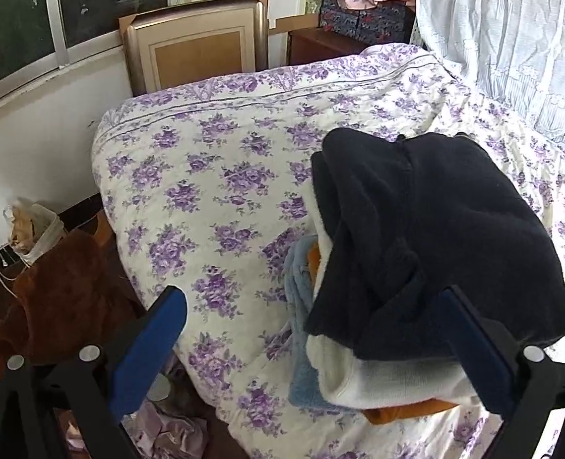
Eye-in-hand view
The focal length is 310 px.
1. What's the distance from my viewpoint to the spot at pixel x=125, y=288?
54.3 cm
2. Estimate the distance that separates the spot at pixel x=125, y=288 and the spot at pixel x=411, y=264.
55.5 cm
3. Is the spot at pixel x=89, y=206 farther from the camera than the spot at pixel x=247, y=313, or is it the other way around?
the spot at pixel x=89, y=206
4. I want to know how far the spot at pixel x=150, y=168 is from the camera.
45.2 cm
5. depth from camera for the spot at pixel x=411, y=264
15.2 cm
